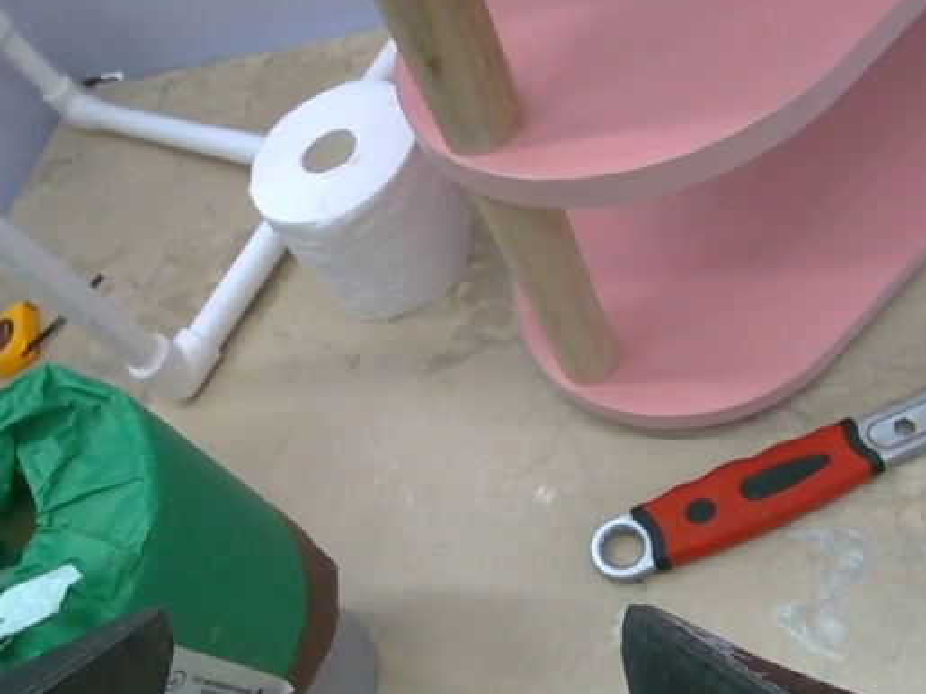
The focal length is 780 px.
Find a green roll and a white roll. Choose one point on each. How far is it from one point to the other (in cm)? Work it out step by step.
Green roll: at (67, 500), depth ~ 23.3 cm
White roll: at (369, 218), depth ~ 43.8 cm
Offset across the image ~ 16.0 cm
Depth offset = 43.8 - 23.3 = 20.5 cm
Total distance = sqrt(offset across the image**2 + depth offset**2) = sqrt(16.0**2 + 20.5**2) = 26.0 cm
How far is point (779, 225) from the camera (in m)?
0.400
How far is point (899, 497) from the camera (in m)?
0.346
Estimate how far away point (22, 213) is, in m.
0.788
